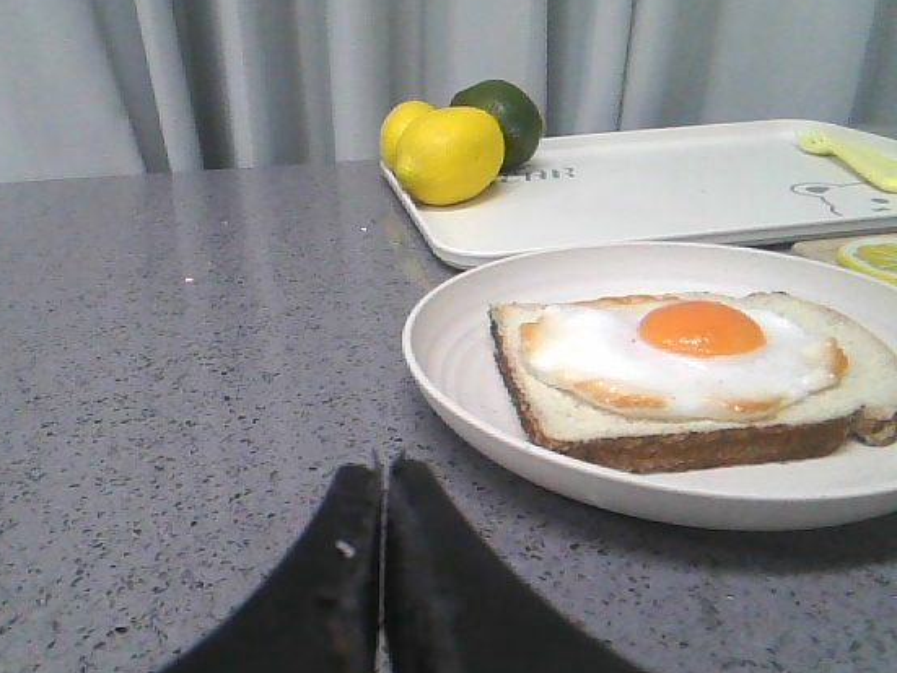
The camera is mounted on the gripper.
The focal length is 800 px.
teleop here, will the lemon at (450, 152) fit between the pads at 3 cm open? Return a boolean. false
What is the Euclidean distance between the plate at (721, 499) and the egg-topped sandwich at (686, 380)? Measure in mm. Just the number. 69
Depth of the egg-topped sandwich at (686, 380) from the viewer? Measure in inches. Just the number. 10
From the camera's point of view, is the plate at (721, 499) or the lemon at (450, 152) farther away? lemon
